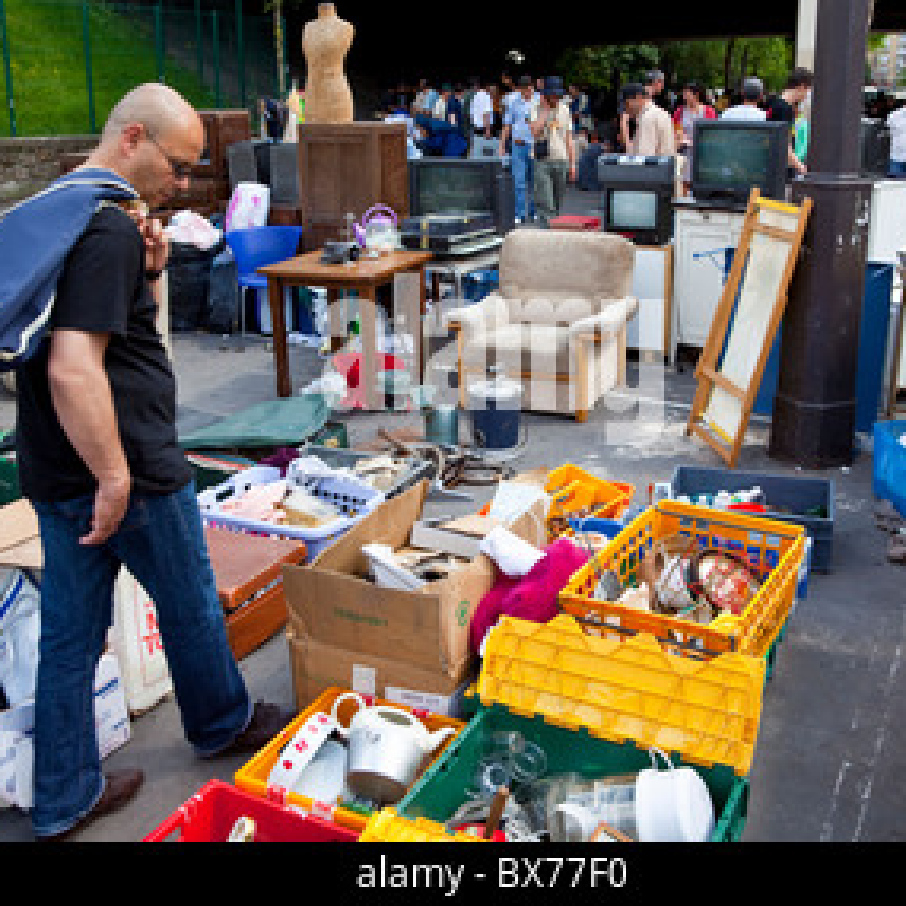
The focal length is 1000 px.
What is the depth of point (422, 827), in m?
2.207
